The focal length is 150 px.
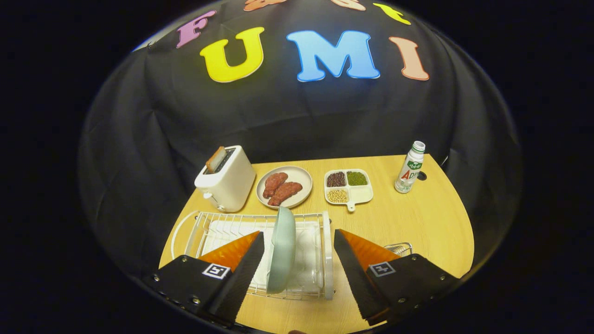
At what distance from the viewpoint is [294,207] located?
0.472 meters

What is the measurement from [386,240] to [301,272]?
9.35 inches

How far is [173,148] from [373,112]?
1.137m

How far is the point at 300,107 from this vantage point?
0.577m

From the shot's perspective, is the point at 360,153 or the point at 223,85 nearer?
the point at 223,85

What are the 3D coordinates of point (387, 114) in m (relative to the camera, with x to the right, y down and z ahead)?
(0.395, -0.309, 0.567)

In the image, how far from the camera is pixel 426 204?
36.7cm

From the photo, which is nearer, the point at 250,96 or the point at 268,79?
the point at 268,79

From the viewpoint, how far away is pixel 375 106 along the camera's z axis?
0.551 meters

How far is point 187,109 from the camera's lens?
53.1 cm

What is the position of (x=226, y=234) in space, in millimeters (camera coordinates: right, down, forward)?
(-233, 219, 393)

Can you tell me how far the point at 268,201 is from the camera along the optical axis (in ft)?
1.583

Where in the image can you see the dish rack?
(327, 251)

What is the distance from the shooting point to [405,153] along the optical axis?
0.706 meters

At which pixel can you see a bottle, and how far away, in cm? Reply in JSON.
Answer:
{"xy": [410, 168], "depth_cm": 35.8}

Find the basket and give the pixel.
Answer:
(400,249)

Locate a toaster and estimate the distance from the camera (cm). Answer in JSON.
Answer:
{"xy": [226, 183], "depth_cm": 42.6}

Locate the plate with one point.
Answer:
(281, 251)

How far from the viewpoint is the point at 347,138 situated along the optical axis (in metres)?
0.677

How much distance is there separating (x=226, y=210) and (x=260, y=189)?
15.6 cm

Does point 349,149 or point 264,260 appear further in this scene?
point 349,149

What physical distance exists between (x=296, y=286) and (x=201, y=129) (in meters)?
0.836
